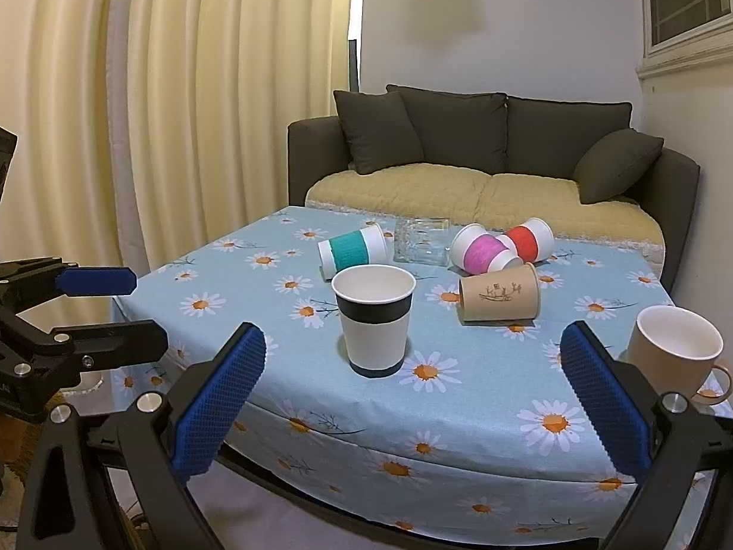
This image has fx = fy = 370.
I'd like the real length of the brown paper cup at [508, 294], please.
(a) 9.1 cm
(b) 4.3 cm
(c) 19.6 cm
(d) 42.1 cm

(a) 9.1 cm

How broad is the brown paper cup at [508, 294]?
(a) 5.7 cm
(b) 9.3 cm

(a) 5.7 cm

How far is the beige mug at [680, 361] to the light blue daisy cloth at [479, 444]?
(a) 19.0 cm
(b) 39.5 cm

(a) 19.0 cm

